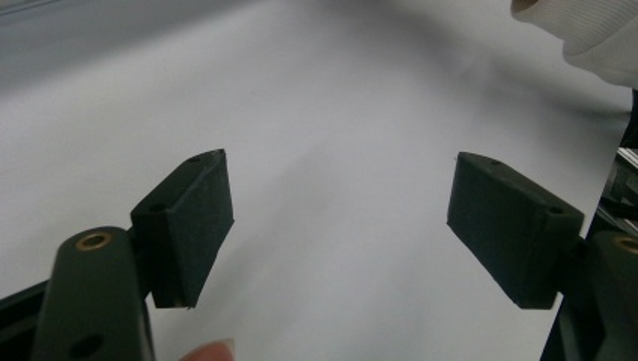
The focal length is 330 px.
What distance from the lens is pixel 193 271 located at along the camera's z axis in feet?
0.265

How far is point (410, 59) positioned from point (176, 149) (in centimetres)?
18.0

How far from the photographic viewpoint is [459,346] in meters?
0.153

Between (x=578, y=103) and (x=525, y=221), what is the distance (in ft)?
0.972

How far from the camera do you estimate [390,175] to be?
18.8 centimetres

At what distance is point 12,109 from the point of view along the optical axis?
0.141 meters

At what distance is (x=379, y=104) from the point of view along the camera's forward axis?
213mm

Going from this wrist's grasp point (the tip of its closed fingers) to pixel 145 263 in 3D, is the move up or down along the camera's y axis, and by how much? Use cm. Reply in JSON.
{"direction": "down", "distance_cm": 2.4}

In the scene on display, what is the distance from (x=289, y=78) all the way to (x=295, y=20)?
5.5 centimetres

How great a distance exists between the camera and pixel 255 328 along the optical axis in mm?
131

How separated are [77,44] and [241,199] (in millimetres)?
117

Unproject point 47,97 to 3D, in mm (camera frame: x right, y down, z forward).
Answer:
(-124, -38, 148)

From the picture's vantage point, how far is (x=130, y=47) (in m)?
0.174

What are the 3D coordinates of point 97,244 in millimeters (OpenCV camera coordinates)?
(-47, 14, 69)

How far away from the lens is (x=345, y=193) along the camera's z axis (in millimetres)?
173

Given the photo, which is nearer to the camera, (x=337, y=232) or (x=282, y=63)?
(x=337, y=232)

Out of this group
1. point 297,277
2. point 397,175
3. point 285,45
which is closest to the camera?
point 297,277

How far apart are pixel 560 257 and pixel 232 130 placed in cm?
14.5

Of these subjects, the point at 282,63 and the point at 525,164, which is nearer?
the point at 282,63

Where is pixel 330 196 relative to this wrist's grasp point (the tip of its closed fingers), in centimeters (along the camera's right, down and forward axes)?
(0.1, 1.3, 6.2)

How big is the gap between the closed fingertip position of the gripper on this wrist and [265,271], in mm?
63

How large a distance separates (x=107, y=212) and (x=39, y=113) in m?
0.057

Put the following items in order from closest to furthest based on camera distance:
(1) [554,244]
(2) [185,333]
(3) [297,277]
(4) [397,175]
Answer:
(1) [554,244]
(2) [185,333]
(3) [297,277]
(4) [397,175]

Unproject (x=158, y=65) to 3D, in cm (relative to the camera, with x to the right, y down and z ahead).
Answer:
(-8.6, -6.2, 17.4)

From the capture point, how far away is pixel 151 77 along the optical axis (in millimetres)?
169

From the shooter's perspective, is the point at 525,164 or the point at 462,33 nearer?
the point at 525,164

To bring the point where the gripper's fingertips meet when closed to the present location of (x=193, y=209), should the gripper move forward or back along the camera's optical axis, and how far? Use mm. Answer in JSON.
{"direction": "back", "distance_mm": 27}
